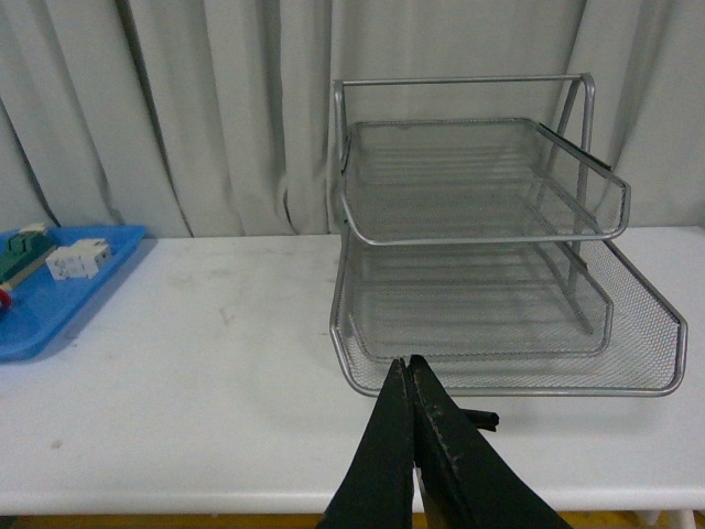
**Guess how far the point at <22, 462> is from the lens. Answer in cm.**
39.1 cm

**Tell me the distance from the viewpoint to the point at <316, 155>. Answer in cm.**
64.1 cm

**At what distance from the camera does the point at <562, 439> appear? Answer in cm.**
38.0 cm

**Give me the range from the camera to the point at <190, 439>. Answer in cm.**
40.6 cm

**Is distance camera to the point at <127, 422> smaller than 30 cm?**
no

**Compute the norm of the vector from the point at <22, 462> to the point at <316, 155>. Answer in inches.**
19.2 in

